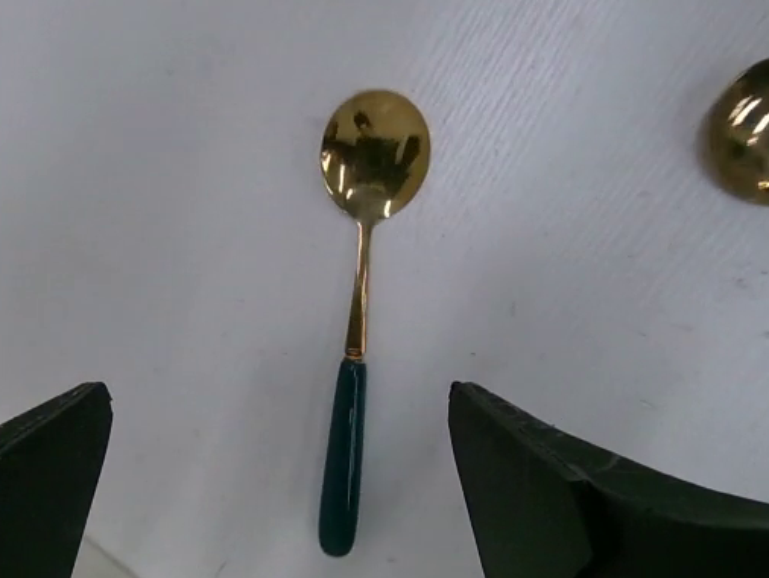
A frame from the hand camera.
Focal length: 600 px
From the lens, the teal handle is about 24cm away.
To line the gripper up with the gold spoon seen at [743, 123], it needs to move 15cm right.
Projected onto the approach axis, the distance from the fingertips to the gold spoon seen at [743, 123] comes to 8cm.
